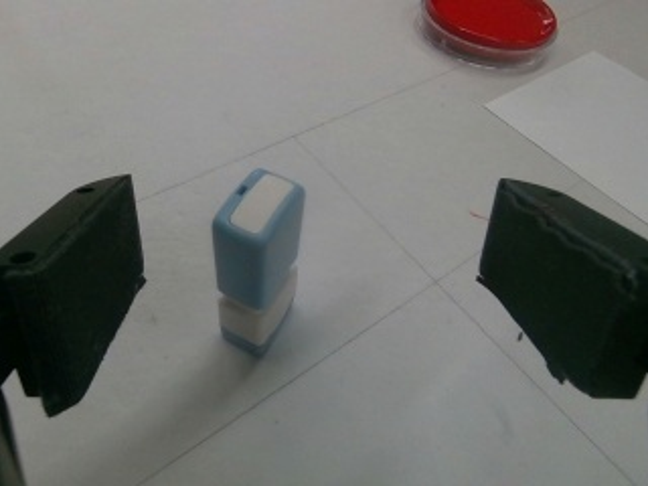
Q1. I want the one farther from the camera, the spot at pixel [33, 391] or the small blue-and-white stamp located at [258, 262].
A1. The small blue-and-white stamp located at [258, 262] sits farther back.

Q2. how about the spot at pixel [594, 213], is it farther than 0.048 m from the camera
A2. yep

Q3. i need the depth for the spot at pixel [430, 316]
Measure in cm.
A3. I'd say 16.0 cm.

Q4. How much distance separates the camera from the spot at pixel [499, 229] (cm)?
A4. Approximately 9.6 cm.

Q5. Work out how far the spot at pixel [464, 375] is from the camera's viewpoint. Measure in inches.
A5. Somewhere near 5.9 in.

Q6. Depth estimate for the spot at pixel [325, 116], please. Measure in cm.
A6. 21.4 cm, roughly.

